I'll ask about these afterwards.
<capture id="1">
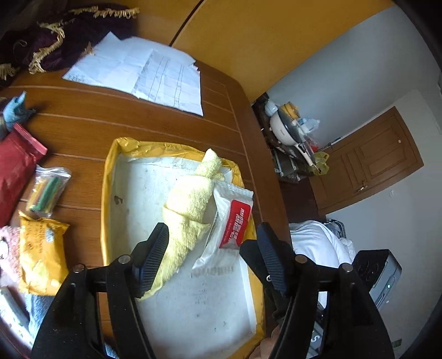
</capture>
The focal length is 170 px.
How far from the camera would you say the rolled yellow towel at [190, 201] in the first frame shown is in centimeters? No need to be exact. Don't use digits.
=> Nineteen centimetres.
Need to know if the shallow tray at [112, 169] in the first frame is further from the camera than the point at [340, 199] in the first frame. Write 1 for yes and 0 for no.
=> 0
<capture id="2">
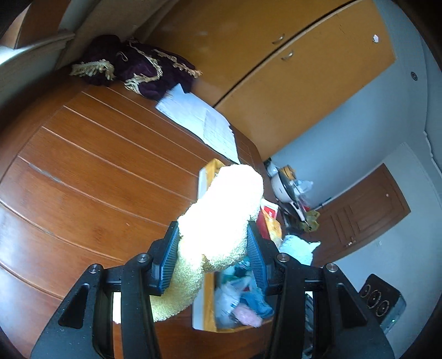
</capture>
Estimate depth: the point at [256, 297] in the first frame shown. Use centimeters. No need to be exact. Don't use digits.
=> Twenty-one centimetres.
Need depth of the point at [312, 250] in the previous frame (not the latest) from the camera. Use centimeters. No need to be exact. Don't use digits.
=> Seventy-seven centimetres.
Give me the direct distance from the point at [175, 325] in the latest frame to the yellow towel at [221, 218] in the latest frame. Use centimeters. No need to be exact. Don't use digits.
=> Seventeen centimetres.
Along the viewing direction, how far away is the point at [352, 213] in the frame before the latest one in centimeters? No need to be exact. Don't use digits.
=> One hundred eighty-four centimetres.
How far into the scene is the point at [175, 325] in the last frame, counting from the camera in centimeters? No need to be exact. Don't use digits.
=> Fifteen centimetres.
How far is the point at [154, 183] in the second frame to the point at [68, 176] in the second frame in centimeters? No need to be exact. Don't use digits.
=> Thirteen centimetres.
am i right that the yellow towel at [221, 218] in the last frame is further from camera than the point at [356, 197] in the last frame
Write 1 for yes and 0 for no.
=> 0
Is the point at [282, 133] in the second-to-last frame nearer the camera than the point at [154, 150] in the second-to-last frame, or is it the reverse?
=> The point at [154, 150] in the second-to-last frame.
